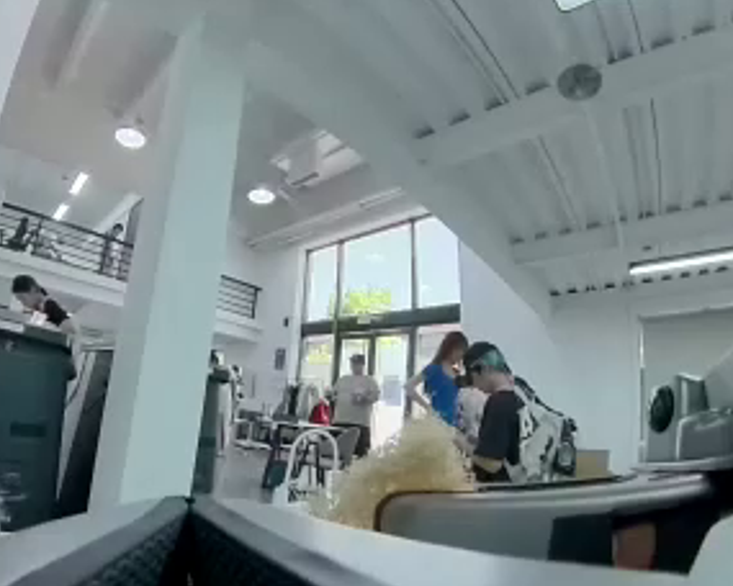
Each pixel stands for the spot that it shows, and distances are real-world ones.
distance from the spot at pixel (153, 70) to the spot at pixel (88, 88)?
~31.0in
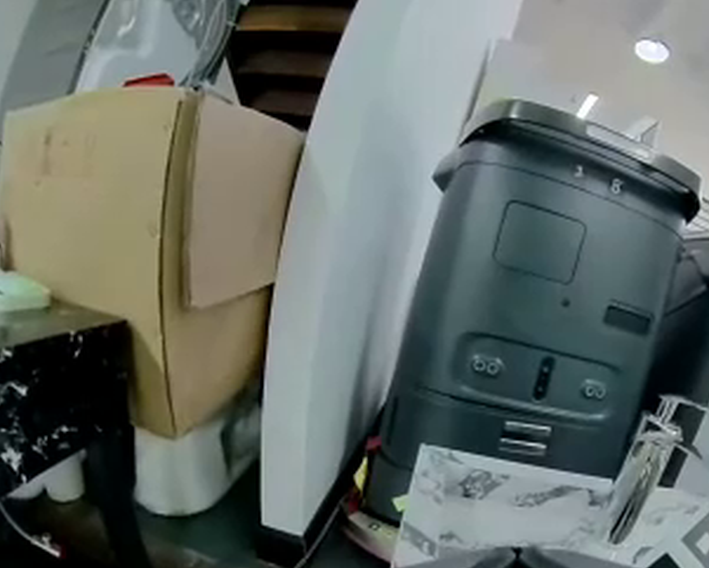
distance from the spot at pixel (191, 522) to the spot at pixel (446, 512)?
~31.6in
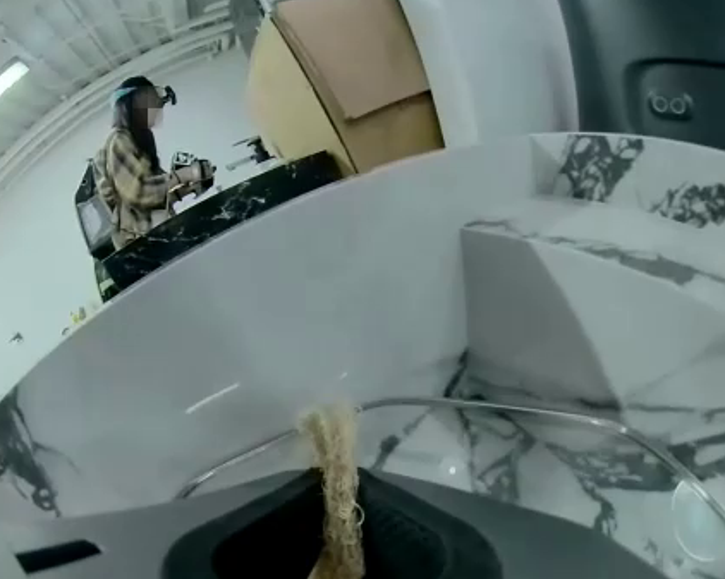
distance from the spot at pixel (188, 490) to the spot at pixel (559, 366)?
~8.6in
